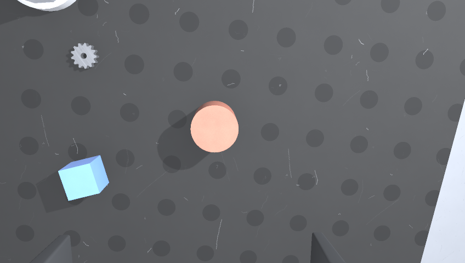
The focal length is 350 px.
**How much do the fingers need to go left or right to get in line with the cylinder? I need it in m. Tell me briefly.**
Maybe 0.005m right.

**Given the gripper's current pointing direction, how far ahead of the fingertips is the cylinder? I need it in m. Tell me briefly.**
0.265m in the pointing direction.

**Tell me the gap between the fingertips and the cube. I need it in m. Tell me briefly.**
I estimate 0.318m.

